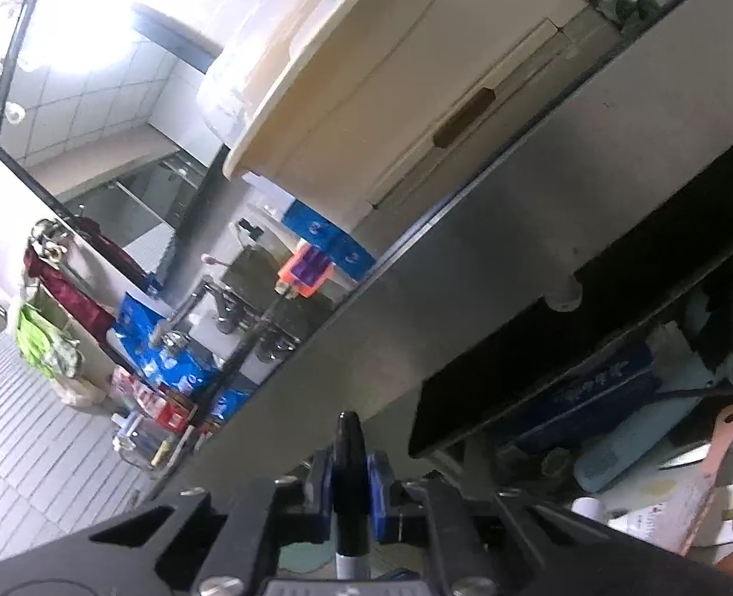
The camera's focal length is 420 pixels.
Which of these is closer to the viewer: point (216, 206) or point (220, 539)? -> point (220, 539)
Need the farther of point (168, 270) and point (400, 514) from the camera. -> point (168, 270)
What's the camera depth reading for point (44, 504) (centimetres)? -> 94.3 cm
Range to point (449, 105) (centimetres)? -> 29.5 cm
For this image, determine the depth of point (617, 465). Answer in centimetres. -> 31.9 cm
